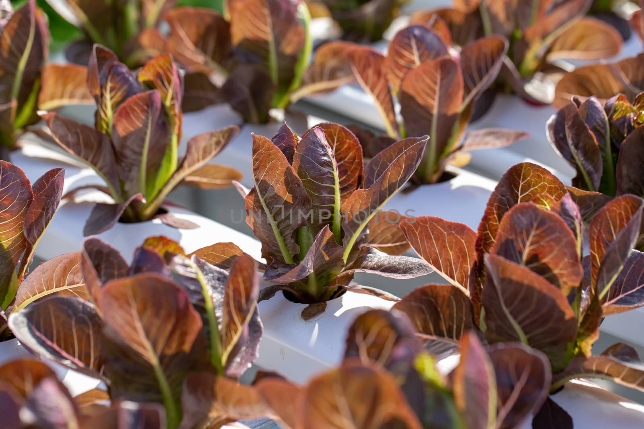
Input: What's the length of the vector from the red cos lettuce at <328, 210> to the red lettuce plant at <139, 139> (millimeters)?
Output: 239
Input: How far apart, point to point, are point <481, 122> and the green stem at <211, 325> (millimeters)?
Output: 633
Input: Please compute the straight-line distance between the sunlit leaf at <275, 202> and the brown-tinged leaf at <149, 339>. Answer in millimeters.
Output: 212
Input: Find which of the green stem at <211, 325> and the red lettuce plant at <139, 139> lies farther from the camera.
Output: red lettuce plant
Input: In this picture, how far from the camera is the brown-tinged leaf at <149, 339> (millimeters)?
Output: 795
Input: Who is nearer to the camera, the red cos lettuce at <328, 210> or point <481, 122>?
Output: red cos lettuce at <328, 210>
Input: is point <595, 48> more distant from the lens than the sunlit leaf at <275, 202>
Output: Yes.
